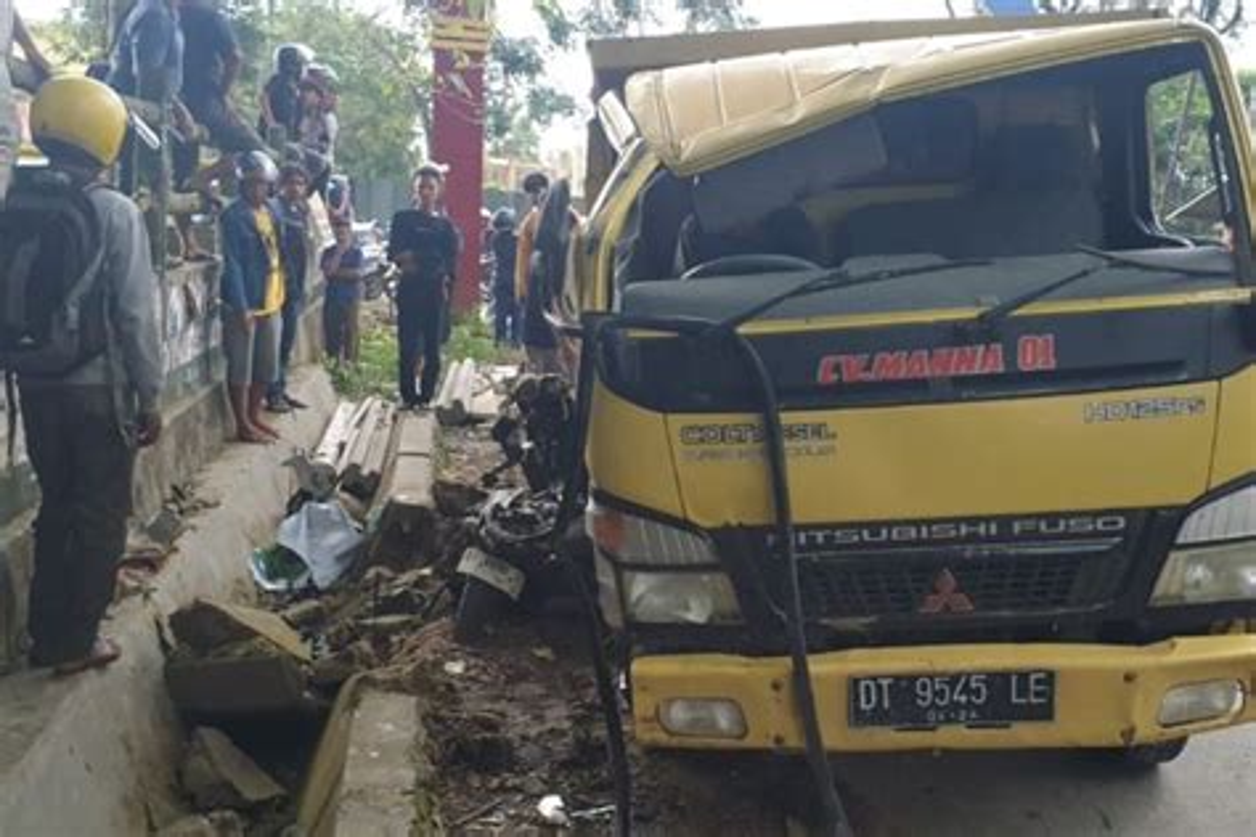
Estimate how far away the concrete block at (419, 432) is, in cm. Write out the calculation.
Edge pixels: (416, 414), (416, 455)
Real size: about 28.4 cm
Size in the image = 455 - 414 = 41 px
Focal length: about 1370 px
Depth = focal length * real size / size in the image = 1370 * 28.4 / 41 = 949.0 cm
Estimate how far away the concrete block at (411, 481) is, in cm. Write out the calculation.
Edge pixels: (411, 455), (411, 505)
Real size: about 28.1 cm
Size in the image = 505 - 455 = 50 px
Depth = focal length * real size / size in the image = 1370 * 28.1 / 50 = 769.9 cm
